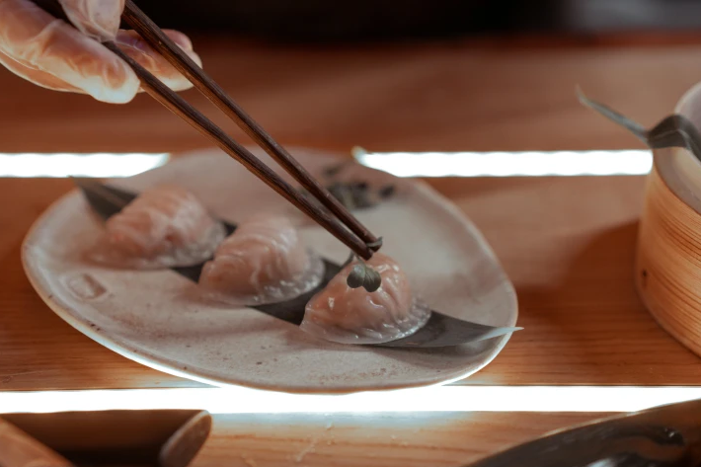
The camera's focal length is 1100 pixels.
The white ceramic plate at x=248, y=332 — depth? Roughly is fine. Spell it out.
fifty-two centimetres

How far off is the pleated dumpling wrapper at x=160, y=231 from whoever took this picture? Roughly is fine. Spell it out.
fifty-eight centimetres

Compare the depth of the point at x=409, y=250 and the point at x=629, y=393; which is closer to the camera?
the point at x=629, y=393

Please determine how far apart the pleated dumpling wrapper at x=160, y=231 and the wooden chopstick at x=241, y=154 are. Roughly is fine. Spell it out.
nine centimetres

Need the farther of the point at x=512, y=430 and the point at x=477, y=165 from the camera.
the point at x=477, y=165

